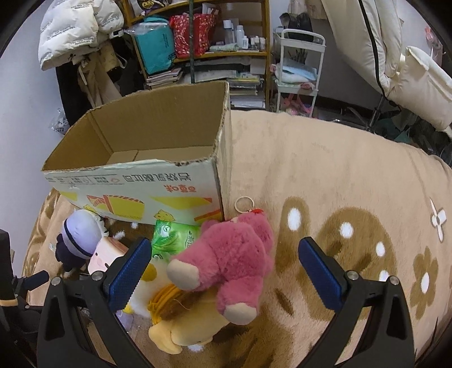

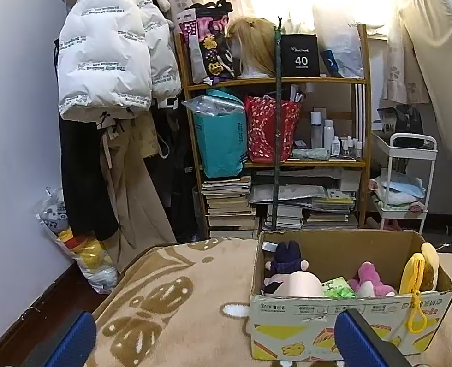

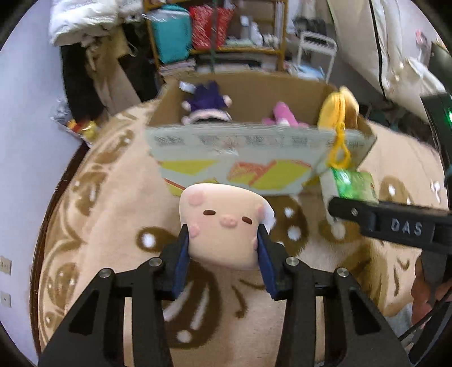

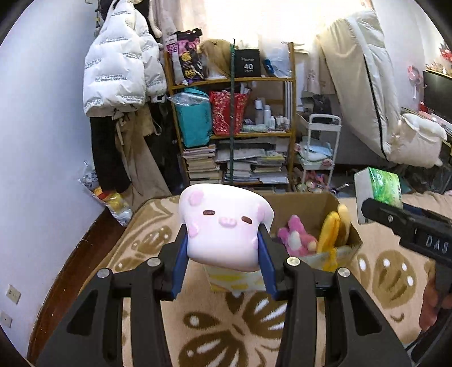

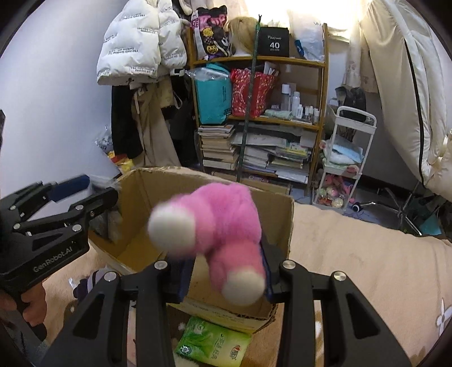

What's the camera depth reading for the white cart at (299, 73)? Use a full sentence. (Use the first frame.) The range from the camera to the white cart at (299, 73) is 62.1 centimeters.
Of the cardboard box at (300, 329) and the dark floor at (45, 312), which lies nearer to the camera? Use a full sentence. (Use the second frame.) Looking at the cardboard box at (300, 329) and the dark floor at (45, 312), what sits nearer the lens is the cardboard box.
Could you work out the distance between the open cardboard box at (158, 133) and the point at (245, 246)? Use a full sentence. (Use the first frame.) A straight line from the open cardboard box at (158, 133) to the point at (245, 246) would be 22.6 centimeters long.
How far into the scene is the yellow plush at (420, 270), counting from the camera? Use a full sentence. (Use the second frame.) The yellow plush at (420, 270) sits 25.7 centimeters from the camera.
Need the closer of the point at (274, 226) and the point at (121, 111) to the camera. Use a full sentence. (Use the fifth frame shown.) Of the point at (121, 111) and the point at (274, 226), the one nearer the lens is the point at (274, 226).
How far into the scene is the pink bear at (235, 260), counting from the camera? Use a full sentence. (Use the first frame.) In camera coordinates, the pink bear at (235, 260) has a depth of 10.0 centimeters.
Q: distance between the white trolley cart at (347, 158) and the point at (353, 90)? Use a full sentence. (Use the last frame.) The point at (353, 90) lies at a distance from the white trolley cart at (347, 158) of about 30.6 centimeters.
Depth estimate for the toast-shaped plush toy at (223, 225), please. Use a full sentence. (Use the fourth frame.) Relative to the camera, the toast-shaped plush toy at (223, 225) sits at a depth of 11.0 centimeters.
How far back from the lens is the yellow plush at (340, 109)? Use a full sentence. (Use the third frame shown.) The yellow plush at (340, 109) appears at a camera distance of 14.7 centimeters.
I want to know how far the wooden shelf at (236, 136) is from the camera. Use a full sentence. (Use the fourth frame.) From the lens, the wooden shelf at (236, 136) is about 98.2 centimeters away.
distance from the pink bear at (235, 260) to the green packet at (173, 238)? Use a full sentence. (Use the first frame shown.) The distance of the pink bear at (235, 260) from the green packet at (173, 238) is about 8.9 centimeters.
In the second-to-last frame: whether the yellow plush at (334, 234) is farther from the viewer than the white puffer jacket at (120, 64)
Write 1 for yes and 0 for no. 0
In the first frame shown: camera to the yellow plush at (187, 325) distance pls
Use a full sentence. Along the camera's viewing axis, the yellow plush at (187, 325) is 10.0 centimeters out.
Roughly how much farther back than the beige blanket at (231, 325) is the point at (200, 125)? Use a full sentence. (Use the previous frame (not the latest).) The distance from the camera to the point at (200, 125) exceeds that to the beige blanket at (231, 325) by 69.5 centimeters.
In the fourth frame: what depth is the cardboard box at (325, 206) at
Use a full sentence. The camera is separated from the cardboard box at (325, 206) by 33.0 centimeters.
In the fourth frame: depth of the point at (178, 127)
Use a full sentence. The point at (178, 127) appears at a camera distance of 94.6 centimeters.
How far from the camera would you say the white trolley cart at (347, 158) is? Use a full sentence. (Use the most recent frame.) Seen from the camera, the white trolley cart at (347, 158) lies at a depth of 63.5 centimeters.
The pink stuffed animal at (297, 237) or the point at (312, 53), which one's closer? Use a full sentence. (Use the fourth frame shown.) Between the point at (312, 53) and the pink stuffed animal at (297, 237), the one closer to the camera is the pink stuffed animal at (297, 237).
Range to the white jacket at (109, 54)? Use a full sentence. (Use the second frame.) The white jacket at (109, 54) appears at a camera distance of 70.0 centimeters.
